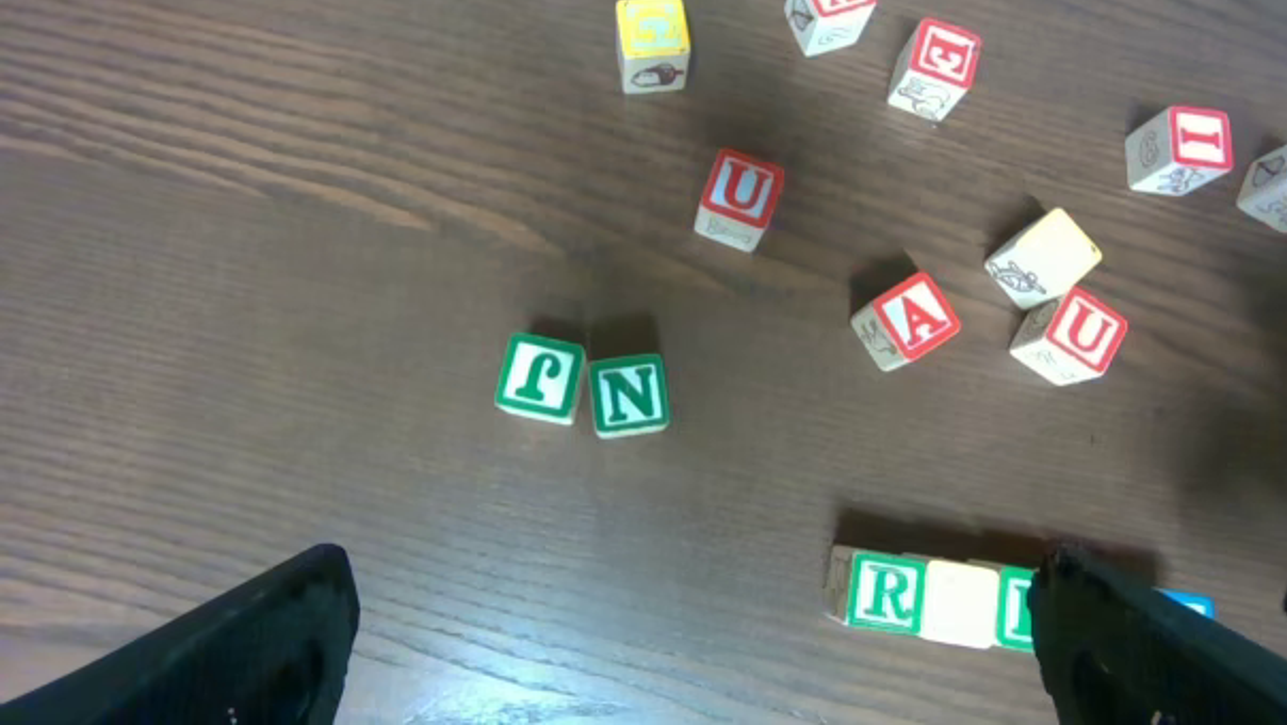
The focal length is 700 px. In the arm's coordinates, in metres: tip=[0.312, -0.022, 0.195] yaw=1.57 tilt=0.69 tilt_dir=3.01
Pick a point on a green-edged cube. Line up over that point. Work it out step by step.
Green-edged cube: pixel (1011, 632)
Where the gripper would land: (629, 531)
Error right in the picture ≈ 0.149 m
Error up in the picture ≈ -0.036 m
Picture right, in the arm's axes = (cos(yaw), sin(yaw)) = (cos(1.57), sin(1.57)) = (0.001, 1.000)
Picture up, in the arm's axes = (-sin(yaw), cos(yaw)) = (-1.000, 0.001)
Move = error right * picture right + error up * picture up = 0.149 * (0.001, 1.000) + (-0.036) * (-1.000, 0.001) = (0.036, 0.149) m
New position = tip + move = (0.312, -0.022) + (0.036, 0.149) = (0.348, 0.127) m
Distance to move = sqrt(0.036^2 + 0.149^2) = 0.153 m
Lined up to begin with (within 0.02 m)? 0.153 >= 0.02, so no
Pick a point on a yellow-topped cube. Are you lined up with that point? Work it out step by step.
Yellow-topped cube: pixel (650, 30)
Where the gripper would land: (629, 531)
Error right in the picture ≈ 0.003 m
Error up in the picture ≈ 0.216 m
Picture right, in the arm's axes = (cos(yaw), sin(yaw)) = (cos(1.57), sin(1.57)) = (0.001, 1.000)
Picture up, in the arm's axes = (-sin(yaw), cos(yaw)) = (-1.000, 0.001)
Move = error right * picture right + error up * picture up = 0.003 * (0.001, 1.000) + 0.216 * (-1.000, 0.001) = (-0.216, 0.003) m
New position = tip + move = (0.312, -0.022) + (-0.216, 0.003) = (0.096, -0.019) m
Distance to move = sqrt((-0.216)^2 + 0.003^2) = 0.216 m
Lined up (within 0.02 m)? 0.216 >= 0.02, so no
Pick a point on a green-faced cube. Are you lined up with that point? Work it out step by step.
Green-faced cube: pixel (542, 365)
Where the gripper would land: (629, 531)
Error right in the picture ≈ -0.037 m
Error up in the picture ≈ 0.064 m
Picture right, in the arm's axes = (cos(yaw), sin(yaw)) = (cos(1.57), sin(1.57)) = (0.001, 1.000)
Picture up, in the arm's axes = (-sin(yaw), cos(yaw)) = (-1.000, 0.001)
Move = error right * picture right + error up * picture up = -0.037 * (0.001, 1.000) + 0.064 * (-1.000, 0.001) = (-0.064, -0.037) m
New position = tip + move = (0.312, -0.022) + (-0.064, -0.037) = (0.248, -0.059) m
Distance to move = sqrt((-0.064)^2 + (-0.037)^2) = 0.074 m
Lined up (within 0.02 m)? 0.074 >= 0.02, so no
